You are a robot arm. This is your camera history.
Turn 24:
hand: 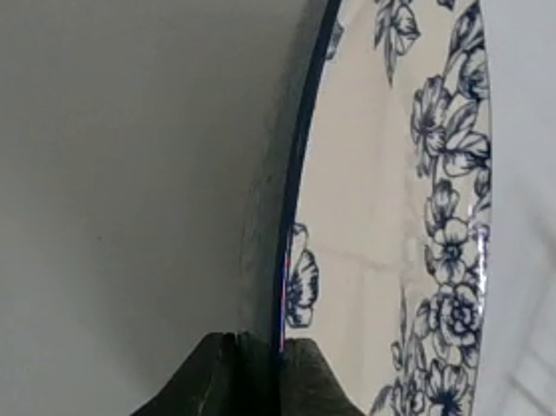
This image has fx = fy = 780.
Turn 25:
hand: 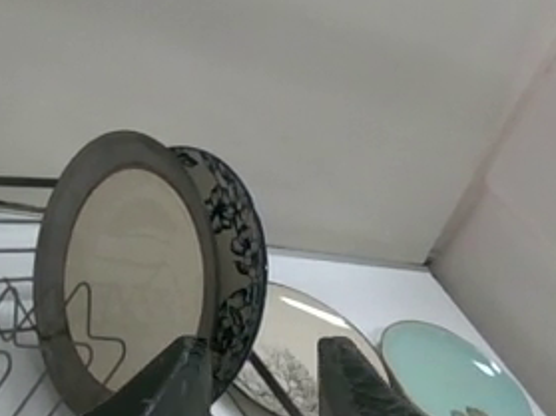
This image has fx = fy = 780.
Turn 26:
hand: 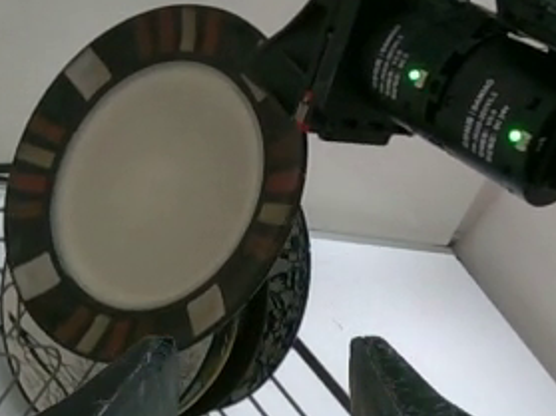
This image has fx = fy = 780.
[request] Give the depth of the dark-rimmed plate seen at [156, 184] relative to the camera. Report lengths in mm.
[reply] It's roughly 485 millimetres from the lens.
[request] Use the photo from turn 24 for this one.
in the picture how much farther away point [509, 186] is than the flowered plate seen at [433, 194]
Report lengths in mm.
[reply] Around 99 millimetres, I think.
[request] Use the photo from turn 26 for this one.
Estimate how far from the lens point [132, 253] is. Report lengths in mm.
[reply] The camera is 482 millimetres from point [132, 253].
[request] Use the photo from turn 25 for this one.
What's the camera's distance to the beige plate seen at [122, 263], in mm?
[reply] I'd estimate 583 millimetres.
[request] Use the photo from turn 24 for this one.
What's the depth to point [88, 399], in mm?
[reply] That's 202 millimetres.
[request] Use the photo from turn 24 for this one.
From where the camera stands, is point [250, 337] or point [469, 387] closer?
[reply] Point [250, 337] is in front.
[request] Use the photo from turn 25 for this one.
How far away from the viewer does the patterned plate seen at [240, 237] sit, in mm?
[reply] Close to 514 millimetres.
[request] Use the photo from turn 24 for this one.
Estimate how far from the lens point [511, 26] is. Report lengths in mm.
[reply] Somewhere near 346 millimetres.
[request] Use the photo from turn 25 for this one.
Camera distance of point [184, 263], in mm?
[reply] It's about 541 millimetres away.
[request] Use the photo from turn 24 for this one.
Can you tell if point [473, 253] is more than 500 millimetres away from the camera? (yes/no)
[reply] no
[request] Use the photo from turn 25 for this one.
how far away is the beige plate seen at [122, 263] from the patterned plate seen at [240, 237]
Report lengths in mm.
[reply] 116 millimetres
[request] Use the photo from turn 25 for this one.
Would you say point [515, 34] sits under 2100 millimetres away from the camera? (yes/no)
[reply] yes
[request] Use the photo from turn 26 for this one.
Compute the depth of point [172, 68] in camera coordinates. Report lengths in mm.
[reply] Close to 486 millimetres.
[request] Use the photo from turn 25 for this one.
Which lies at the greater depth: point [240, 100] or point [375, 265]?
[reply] Point [375, 265] is farther.
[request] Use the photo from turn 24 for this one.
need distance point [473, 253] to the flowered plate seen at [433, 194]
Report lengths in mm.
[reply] roughly 37 millimetres
